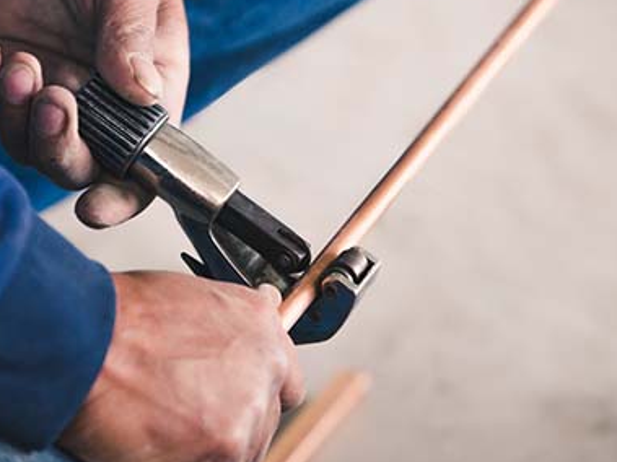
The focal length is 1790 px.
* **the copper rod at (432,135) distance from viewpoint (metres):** 0.76
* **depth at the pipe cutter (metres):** 0.72
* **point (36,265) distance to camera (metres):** 0.64
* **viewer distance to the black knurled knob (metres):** 0.72
